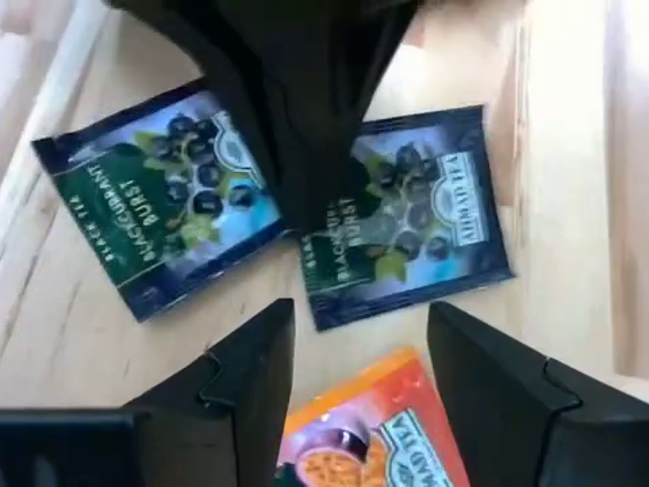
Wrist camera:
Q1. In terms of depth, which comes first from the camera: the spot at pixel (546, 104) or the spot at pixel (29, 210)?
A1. The spot at pixel (29, 210) is in front.

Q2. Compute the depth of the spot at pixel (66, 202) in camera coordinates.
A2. Somewhere near 0.137 meters.

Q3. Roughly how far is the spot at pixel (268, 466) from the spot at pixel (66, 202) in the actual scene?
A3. About 0.105 meters apart.

